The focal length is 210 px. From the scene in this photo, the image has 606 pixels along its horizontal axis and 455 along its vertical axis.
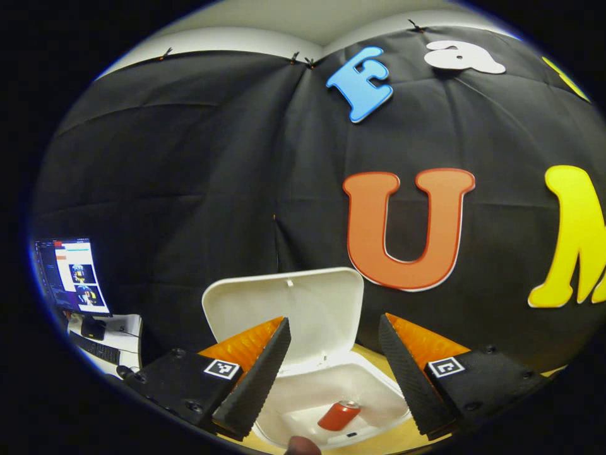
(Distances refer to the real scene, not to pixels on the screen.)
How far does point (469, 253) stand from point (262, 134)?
0.74 metres

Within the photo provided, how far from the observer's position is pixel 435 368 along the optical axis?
5.1cm

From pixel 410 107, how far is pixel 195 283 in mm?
885

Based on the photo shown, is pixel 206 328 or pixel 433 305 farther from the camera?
pixel 206 328

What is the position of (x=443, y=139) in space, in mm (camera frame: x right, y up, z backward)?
(289, 223, -318)

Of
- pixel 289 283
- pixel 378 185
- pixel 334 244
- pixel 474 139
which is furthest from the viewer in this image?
pixel 334 244

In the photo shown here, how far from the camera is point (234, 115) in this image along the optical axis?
61.3 centimetres

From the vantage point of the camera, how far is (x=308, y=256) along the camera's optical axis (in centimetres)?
61.3

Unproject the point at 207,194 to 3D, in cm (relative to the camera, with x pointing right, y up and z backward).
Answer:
(-32.4, 12.2, -61.8)

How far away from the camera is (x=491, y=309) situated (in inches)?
8.90

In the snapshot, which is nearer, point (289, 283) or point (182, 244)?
point (289, 283)

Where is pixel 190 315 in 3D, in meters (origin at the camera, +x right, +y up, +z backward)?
(-0.442, -0.361, -0.612)

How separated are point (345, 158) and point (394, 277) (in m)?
0.39

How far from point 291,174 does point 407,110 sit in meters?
0.42

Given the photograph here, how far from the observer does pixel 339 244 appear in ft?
1.75

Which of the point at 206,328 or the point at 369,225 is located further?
the point at 206,328

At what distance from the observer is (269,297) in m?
0.20

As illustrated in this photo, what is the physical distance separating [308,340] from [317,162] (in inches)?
21.11

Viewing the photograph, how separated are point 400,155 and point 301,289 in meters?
0.40

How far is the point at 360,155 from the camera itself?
0.49 m

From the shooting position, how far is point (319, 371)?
23.4 centimetres

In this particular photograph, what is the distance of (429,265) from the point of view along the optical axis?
1.141 feet

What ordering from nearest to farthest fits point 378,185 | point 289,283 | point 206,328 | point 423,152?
point 289,283 < point 423,152 < point 378,185 < point 206,328
